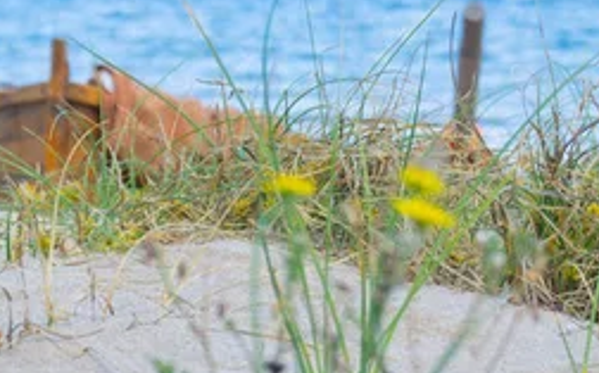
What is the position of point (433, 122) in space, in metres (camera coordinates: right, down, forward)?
(0.33, -0.16, 3.44)

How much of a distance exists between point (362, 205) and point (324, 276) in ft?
3.49

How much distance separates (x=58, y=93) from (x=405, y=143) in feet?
7.66

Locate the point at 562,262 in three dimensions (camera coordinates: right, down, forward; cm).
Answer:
(51, 15, 277)

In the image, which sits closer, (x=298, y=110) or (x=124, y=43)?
(x=298, y=110)

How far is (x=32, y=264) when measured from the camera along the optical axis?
2.80 meters

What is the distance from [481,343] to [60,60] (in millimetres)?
3351

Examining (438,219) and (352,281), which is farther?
(352,281)

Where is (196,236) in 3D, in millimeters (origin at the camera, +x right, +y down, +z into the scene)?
(-219, 105, 3037)

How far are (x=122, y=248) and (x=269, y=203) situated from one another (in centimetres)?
38

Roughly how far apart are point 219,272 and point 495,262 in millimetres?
557

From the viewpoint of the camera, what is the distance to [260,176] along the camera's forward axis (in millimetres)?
2989

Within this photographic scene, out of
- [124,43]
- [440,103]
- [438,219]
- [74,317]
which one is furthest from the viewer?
[124,43]

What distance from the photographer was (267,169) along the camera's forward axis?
2.79 meters

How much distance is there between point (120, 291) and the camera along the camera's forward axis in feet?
8.43

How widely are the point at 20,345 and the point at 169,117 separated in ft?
8.86

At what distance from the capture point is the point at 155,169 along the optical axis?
353 centimetres

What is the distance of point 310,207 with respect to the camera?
304 cm

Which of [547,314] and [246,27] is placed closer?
[547,314]

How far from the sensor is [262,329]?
233cm

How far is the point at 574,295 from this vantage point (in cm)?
269

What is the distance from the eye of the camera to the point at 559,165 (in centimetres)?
294

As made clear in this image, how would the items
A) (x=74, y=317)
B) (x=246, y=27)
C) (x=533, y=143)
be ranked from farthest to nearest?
(x=246, y=27) > (x=533, y=143) > (x=74, y=317)
